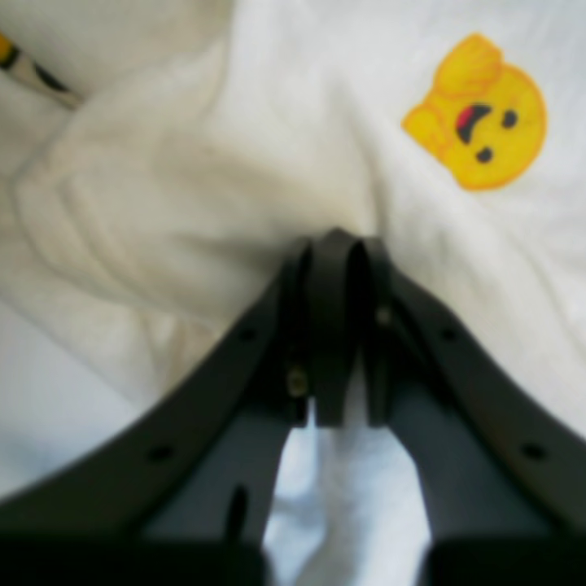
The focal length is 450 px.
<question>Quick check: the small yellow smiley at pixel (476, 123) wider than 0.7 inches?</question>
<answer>yes</answer>
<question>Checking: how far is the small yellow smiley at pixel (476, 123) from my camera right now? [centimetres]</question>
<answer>11.8</answer>
